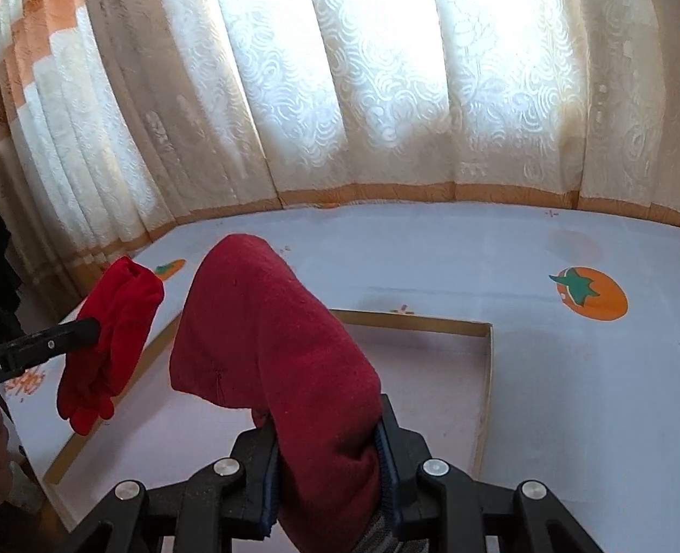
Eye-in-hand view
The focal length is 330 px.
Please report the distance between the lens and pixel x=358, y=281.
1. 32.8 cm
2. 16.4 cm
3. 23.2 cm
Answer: 1. 32.8 cm
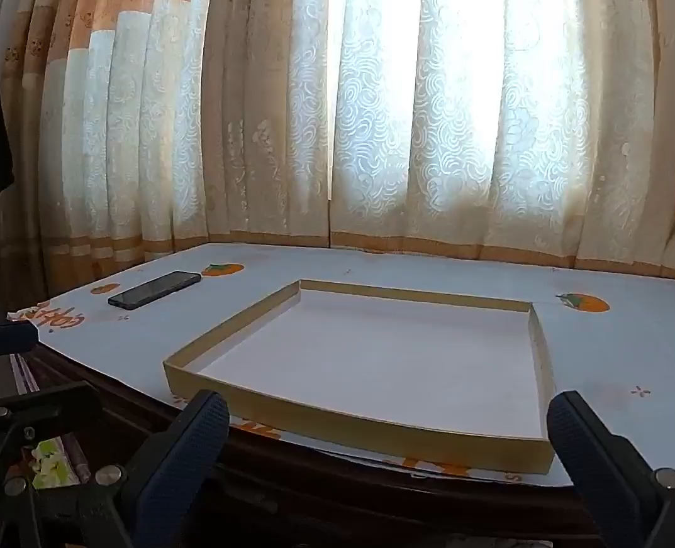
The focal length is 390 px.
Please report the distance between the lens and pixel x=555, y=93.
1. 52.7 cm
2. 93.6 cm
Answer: 1. 52.7 cm
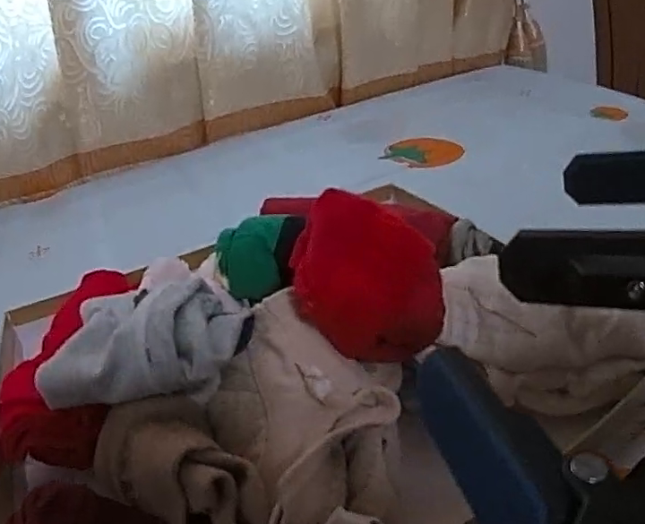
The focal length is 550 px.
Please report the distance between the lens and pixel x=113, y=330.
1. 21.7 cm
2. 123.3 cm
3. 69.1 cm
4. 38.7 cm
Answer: 1. 21.7 cm
